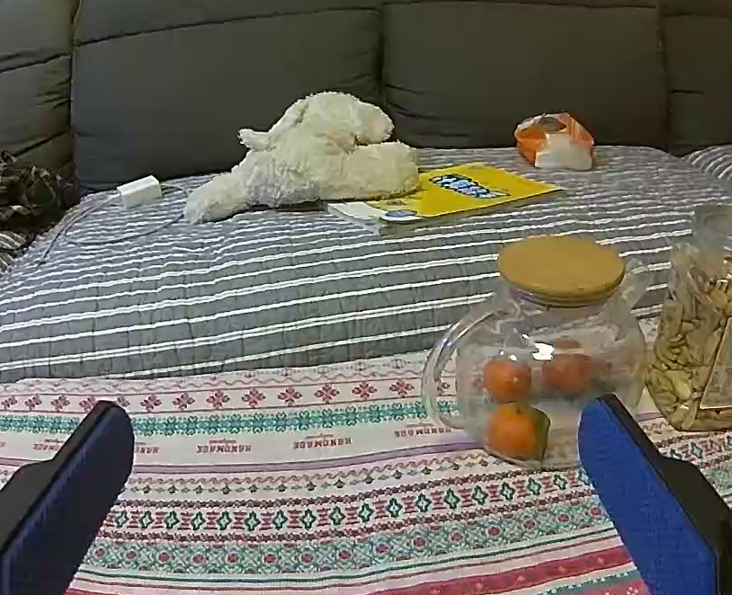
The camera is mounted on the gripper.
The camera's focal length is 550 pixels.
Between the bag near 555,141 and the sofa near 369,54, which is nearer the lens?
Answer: Looks like the bag.
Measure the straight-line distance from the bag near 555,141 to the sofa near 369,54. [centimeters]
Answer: They're about 36.3 cm apart.
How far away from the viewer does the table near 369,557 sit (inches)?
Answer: Roughly 11.7 in.
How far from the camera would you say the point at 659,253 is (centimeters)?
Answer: It's 51.1 cm away.
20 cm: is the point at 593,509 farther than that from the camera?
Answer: yep
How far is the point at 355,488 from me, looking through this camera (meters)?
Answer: It's roughly 0.349 m from the lens.
